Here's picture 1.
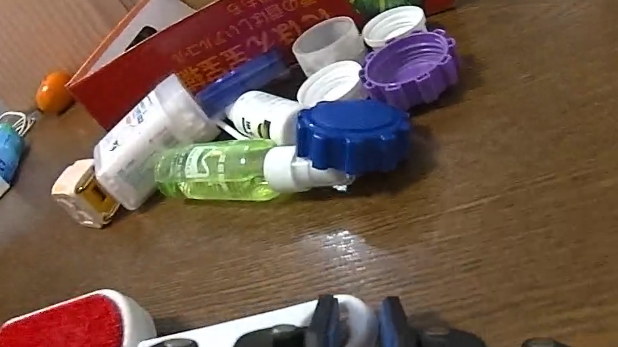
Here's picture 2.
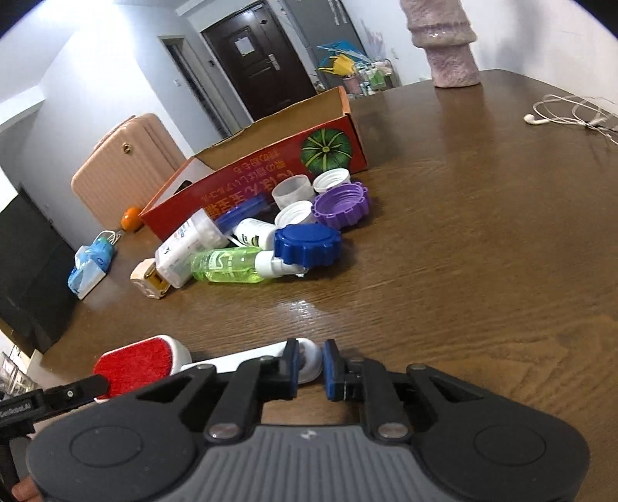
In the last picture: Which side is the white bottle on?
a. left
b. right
a
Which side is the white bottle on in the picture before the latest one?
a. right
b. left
b
